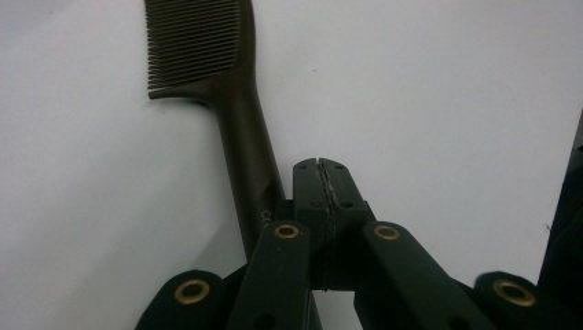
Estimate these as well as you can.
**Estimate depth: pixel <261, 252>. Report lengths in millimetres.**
Estimated at 62 mm.

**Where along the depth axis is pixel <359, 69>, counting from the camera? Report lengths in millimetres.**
Estimated at 151 mm.

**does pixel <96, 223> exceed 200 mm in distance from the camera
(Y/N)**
N

